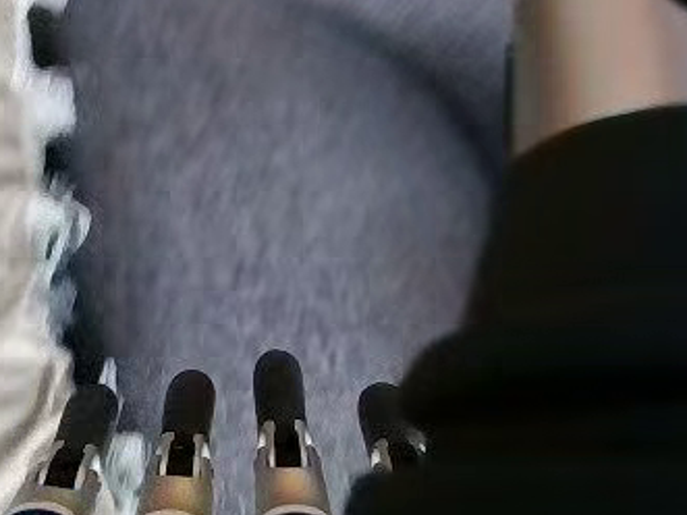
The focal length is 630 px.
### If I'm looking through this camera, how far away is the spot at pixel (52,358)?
Around 32.7 centimeters.

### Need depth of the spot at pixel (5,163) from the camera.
It's roughly 33.1 centimeters from the lens.

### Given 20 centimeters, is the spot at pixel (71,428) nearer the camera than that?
yes

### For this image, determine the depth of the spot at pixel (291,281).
Approximately 41.3 centimeters.

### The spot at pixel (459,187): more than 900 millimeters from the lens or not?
no

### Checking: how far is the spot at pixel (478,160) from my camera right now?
77.3 centimeters, roughly.

